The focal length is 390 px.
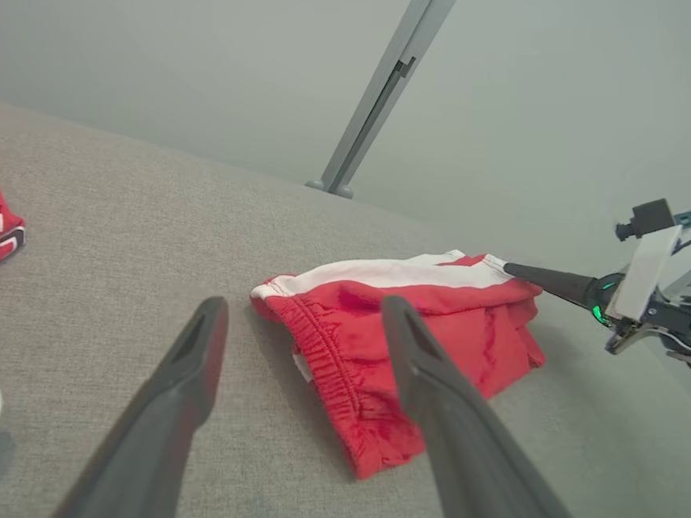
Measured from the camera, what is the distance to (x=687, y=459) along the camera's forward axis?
0.411 metres

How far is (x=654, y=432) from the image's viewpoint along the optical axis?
0.415 m

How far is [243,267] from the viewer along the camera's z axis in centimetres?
29.0

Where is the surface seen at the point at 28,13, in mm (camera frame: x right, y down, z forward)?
(-424, -330, 468)

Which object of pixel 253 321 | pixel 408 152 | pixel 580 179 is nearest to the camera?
pixel 253 321

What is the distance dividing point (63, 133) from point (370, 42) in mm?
484

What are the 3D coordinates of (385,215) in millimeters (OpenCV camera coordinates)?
(49, -53, 493)

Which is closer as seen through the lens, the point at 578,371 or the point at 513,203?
the point at 578,371

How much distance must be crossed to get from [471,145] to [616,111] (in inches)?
12.46

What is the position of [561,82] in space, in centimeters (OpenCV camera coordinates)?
(41.5, -34.0, 77.2)

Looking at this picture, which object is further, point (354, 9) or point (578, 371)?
point (354, 9)

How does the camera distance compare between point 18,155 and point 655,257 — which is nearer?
point 18,155

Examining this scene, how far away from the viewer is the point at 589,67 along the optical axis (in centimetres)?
76.1

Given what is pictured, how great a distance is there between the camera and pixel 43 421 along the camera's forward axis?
0.531 feet

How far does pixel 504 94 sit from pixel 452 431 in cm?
82.7

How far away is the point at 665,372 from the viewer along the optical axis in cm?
55.2

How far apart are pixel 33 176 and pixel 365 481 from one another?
304mm

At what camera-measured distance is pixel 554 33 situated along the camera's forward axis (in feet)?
2.296

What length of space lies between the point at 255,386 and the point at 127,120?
0.572m

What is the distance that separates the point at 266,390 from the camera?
226 millimetres

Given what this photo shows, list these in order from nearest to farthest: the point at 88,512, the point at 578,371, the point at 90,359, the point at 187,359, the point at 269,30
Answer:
the point at 88,512 → the point at 187,359 → the point at 90,359 → the point at 578,371 → the point at 269,30

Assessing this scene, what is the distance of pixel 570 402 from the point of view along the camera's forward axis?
0.372 m
